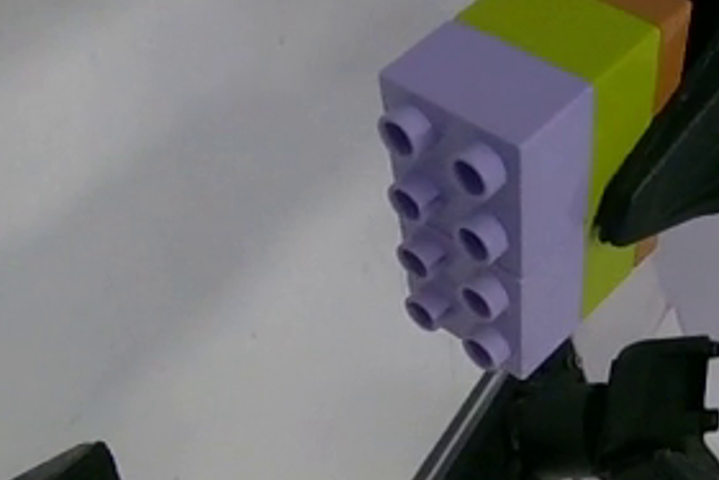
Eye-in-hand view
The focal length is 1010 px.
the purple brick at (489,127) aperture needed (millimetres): 36
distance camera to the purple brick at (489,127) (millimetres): 161
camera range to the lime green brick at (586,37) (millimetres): 173
